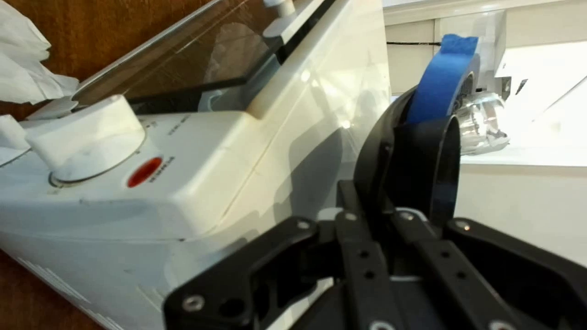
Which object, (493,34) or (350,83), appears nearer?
(350,83)

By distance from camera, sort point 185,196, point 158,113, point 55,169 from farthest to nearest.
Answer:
point 158,113 > point 55,169 > point 185,196

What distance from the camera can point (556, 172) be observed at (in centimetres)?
219.9

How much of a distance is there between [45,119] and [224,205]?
159mm

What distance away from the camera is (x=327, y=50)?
8.53 inches

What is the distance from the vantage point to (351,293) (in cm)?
8.0

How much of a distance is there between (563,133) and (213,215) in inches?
154.93

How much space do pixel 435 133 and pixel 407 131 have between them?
0.013 m

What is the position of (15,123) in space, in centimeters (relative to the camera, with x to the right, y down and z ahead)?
(-13.8, -2.1, 16.5)

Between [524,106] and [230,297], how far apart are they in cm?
409.6

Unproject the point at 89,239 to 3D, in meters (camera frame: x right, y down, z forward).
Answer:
(-0.083, 0.029, 0.135)

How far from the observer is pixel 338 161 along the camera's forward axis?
0.235 m

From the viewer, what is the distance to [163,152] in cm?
13.3

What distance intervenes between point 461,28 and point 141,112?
3457 millimetres

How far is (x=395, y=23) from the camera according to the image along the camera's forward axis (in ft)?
10.206

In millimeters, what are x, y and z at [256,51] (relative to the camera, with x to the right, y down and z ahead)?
(-19, -56, 165)

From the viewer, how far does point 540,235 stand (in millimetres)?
2229

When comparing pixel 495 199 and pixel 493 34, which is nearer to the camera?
pixel 495 199

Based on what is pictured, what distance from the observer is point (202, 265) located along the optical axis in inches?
5.01

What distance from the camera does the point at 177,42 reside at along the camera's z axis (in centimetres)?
28.5

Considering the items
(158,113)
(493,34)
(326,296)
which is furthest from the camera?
(493,34)

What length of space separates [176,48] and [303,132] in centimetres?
15.3
